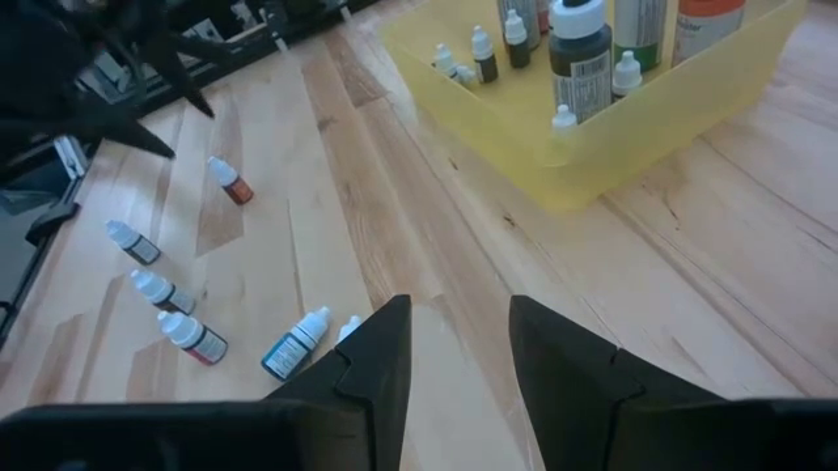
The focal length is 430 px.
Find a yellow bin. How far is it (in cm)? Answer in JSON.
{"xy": [568, 168], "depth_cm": 23.0}
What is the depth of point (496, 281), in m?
0.25
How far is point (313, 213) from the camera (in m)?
0.35
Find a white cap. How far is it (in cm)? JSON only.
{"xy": [578, 21], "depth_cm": 23.7}
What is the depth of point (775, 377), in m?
0.17
